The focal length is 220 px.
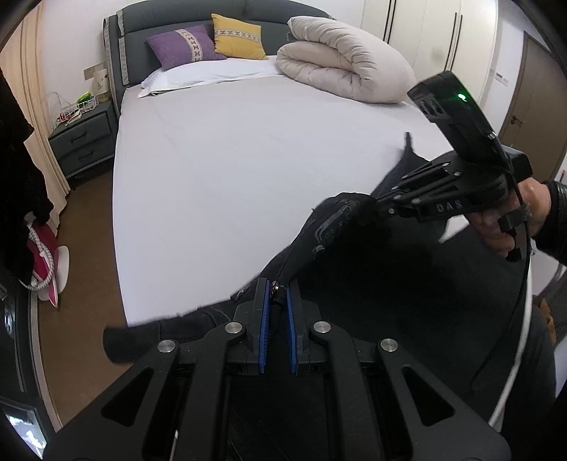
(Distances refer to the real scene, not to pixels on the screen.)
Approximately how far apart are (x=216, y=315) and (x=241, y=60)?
150.0 centimetres

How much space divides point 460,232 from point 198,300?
416 millimetres

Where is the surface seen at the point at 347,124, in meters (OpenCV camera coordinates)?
(0.197, -0.315, 0.577)

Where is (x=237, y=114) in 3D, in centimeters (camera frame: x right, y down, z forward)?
(-12.0, -32.4, 54.4)

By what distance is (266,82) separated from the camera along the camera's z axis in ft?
3.178

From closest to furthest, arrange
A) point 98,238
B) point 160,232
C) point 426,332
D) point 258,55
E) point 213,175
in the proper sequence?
point 426,332 < point 160,232 < point 213,175 < point 98,238 < point 258,55

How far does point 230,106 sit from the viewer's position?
1.959 feet

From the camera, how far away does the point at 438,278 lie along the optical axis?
0.220m

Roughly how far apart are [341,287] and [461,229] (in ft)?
0.954

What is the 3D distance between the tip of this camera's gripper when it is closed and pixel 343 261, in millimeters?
112

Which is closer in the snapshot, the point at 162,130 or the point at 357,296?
the point at 357,296

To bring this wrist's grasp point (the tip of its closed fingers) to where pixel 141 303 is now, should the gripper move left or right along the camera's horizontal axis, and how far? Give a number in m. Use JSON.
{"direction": "left", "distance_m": 0.146}

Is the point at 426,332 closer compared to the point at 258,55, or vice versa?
the point at 426,332

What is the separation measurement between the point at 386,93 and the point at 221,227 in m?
1.046

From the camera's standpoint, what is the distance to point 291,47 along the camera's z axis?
989mm

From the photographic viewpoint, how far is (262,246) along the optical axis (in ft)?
0.823

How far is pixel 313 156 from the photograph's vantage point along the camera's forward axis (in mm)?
405

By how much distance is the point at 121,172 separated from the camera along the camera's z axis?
0.339 m

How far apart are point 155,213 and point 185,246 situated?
0.082 meters

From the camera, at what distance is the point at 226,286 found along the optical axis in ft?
0.699

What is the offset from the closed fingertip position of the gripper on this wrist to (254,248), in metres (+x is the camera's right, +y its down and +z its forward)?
(-0.029, -0.015, 0.119)

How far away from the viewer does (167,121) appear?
0.507 metres

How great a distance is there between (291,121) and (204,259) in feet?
1.483

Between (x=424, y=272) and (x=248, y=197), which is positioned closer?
(x=424, y=272)

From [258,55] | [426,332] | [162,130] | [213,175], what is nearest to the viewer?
[426,332]

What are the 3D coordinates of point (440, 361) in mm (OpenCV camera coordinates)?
(164, 135, 150)

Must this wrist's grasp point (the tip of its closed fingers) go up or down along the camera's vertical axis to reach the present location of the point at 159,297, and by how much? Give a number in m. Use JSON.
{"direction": "down", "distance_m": 0.034}
